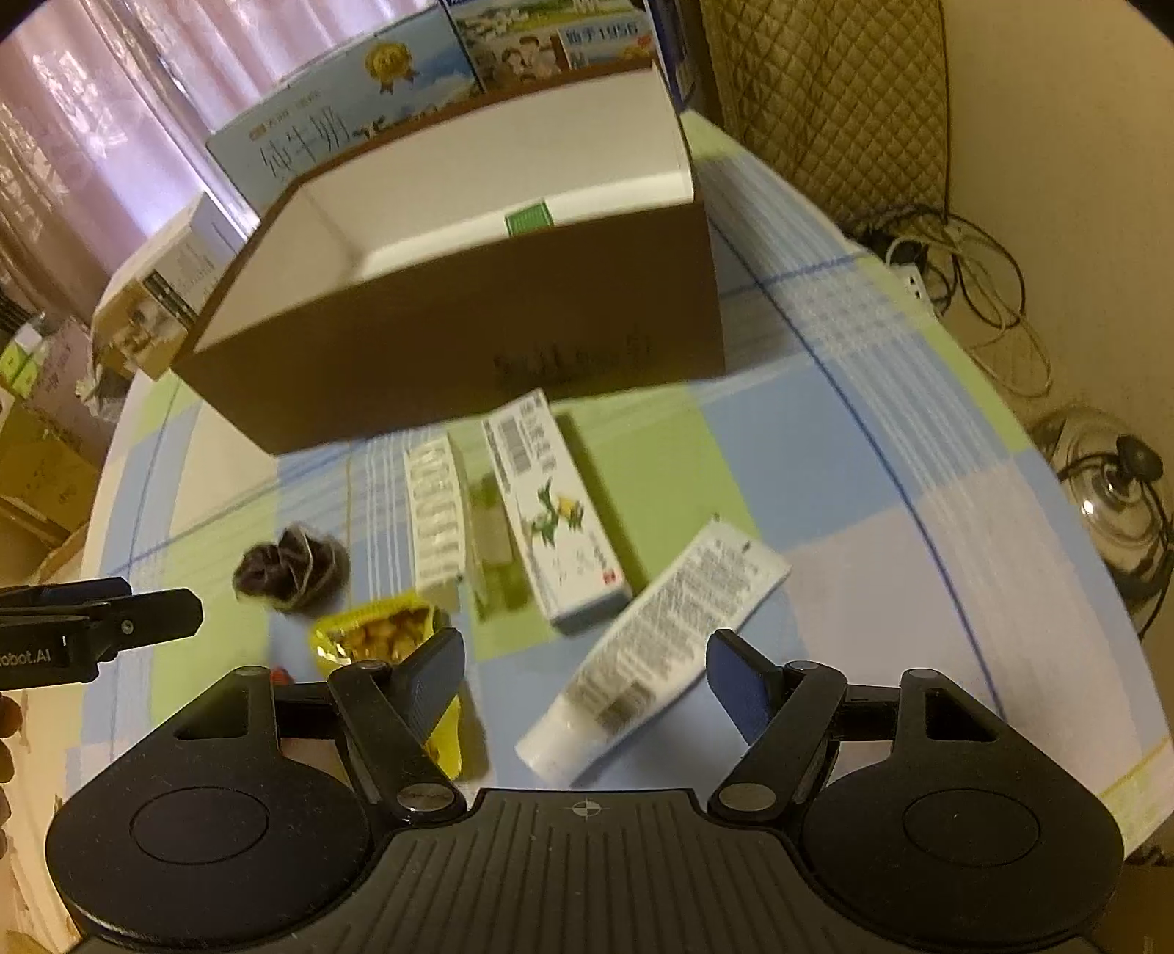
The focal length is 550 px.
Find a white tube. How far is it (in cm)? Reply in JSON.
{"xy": [650, 657], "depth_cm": 22.5}
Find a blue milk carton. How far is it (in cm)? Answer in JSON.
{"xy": [409, 67], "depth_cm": 39.7}
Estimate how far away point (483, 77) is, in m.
0.475
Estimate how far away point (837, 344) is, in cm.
28.8
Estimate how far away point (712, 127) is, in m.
0.445
